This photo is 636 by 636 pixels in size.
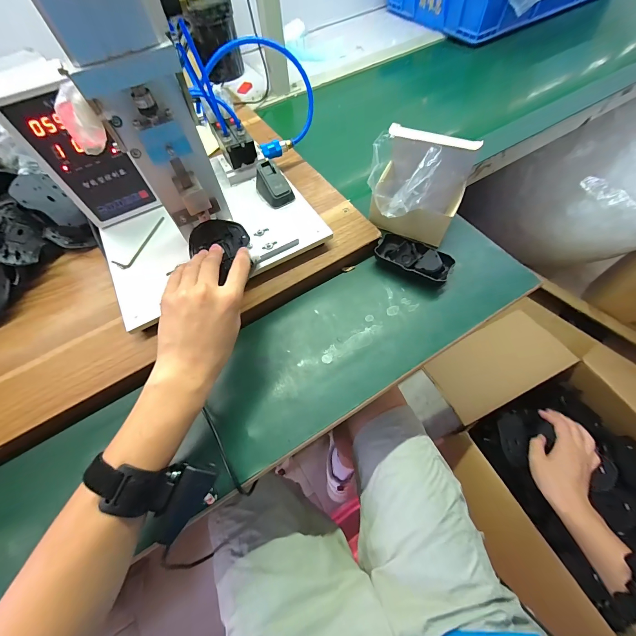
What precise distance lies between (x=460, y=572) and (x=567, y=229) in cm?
107.9

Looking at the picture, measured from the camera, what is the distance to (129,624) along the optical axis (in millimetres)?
796

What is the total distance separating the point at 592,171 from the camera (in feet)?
2.794

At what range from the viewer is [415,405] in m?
1.109

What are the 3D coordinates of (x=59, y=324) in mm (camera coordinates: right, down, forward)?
(-365, 10, 416)

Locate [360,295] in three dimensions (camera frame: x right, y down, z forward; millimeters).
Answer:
(64, -33, 438)

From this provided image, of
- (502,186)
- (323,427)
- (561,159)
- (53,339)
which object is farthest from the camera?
(502,186)

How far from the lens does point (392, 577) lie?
15.55 inches

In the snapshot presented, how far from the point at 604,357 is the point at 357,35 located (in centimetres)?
119.2

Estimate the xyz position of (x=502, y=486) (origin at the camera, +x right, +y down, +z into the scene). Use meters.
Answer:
(0.380, 0.347, 0.606)

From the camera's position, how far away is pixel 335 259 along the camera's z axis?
1.420 feet

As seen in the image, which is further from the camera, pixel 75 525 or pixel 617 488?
pixel 617 488

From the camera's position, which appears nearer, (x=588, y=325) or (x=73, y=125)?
(x=73, y=125)

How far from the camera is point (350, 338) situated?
405 millimetres

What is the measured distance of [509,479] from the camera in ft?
2.107

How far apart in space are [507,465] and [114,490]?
73.8 cm

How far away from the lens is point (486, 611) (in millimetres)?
368

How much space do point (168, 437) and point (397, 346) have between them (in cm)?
28.3

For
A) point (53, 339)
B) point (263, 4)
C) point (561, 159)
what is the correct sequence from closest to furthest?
point (53, 339) → point (263, 4) → point (561, 159)

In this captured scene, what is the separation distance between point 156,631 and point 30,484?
0.802 m

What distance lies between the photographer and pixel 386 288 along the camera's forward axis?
0.440m

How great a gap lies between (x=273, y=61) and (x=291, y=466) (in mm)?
1130

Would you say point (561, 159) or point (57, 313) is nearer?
point (57, 313)
